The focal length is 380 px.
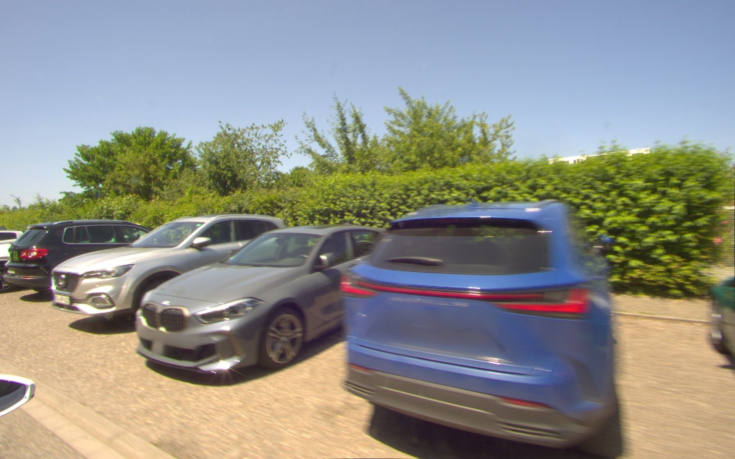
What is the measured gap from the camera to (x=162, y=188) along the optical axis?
20.5 m

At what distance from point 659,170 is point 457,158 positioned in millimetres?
5998

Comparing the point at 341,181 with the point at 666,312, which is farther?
the point at 341,181

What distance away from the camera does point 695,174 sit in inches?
240

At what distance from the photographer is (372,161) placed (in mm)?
11633

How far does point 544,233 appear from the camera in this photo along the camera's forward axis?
7.66 ft

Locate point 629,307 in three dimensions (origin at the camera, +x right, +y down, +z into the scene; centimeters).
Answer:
(421, 110, 604)

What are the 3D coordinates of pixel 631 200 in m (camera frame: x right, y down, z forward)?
(4.59, -0.61, 6.55)

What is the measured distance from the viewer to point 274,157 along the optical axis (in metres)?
25.8

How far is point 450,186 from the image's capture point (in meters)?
8.12

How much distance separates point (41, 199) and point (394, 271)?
32.2 metres

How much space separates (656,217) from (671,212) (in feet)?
0.69

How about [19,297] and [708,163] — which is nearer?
[708,163]

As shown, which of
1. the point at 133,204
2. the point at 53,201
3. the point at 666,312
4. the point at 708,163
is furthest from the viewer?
the point at 53,201

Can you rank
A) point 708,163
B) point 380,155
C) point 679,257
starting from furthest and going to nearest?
point 380,155
point 679,257
point 708,163

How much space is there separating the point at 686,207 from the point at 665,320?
2.04 meters

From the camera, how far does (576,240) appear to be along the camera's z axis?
275 cm

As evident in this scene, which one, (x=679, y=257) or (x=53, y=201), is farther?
(x=53, y=201)

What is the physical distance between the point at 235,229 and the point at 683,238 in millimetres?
7774

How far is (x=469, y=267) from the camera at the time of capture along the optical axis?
2.81m

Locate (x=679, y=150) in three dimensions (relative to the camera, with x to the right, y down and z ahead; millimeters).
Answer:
(5493, -1468, 6625)

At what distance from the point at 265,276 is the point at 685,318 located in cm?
577

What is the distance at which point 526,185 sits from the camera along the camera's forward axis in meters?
7.37
